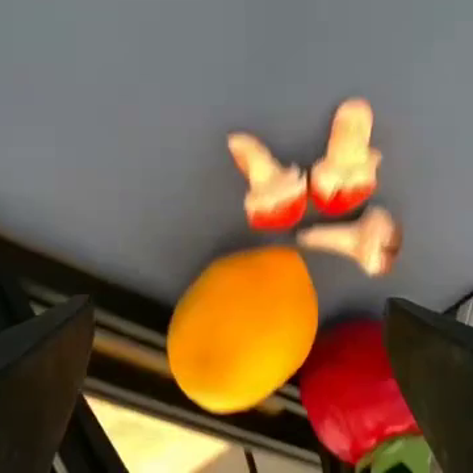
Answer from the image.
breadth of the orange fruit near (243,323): 7.1 cm
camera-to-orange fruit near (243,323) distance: 16.1 cm
